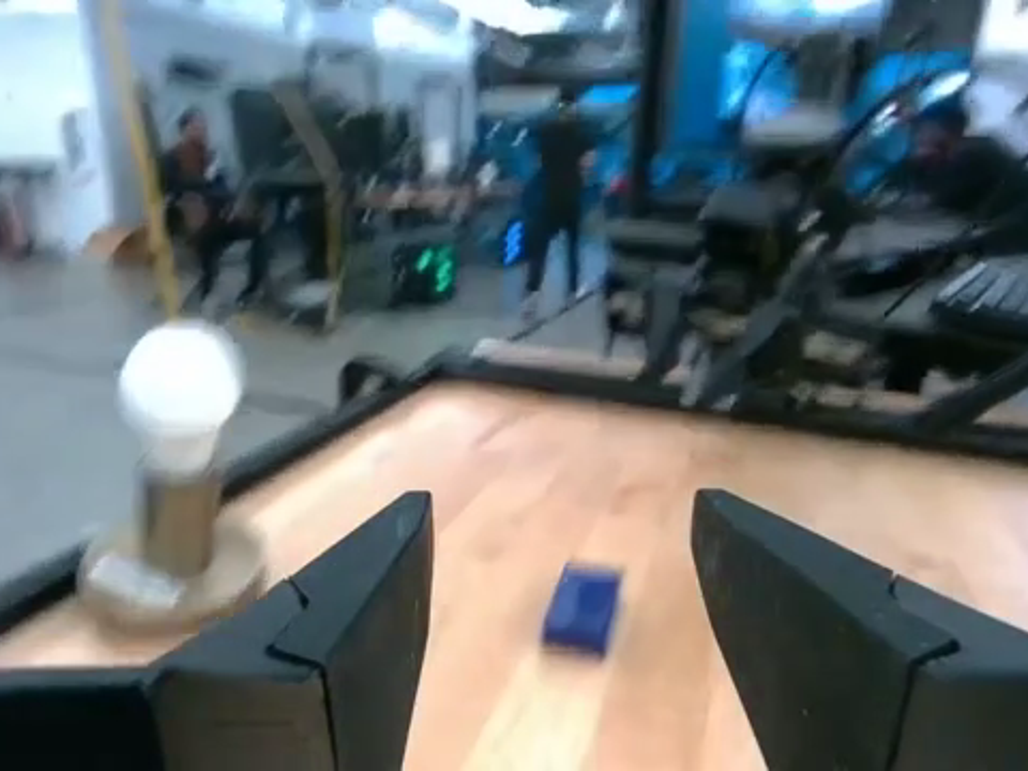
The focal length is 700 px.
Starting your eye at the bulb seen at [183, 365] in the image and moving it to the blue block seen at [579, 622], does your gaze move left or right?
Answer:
Right
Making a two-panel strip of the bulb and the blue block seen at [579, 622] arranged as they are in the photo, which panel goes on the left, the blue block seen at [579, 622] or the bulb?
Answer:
The bulb
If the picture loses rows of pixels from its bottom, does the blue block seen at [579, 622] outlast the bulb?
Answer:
No
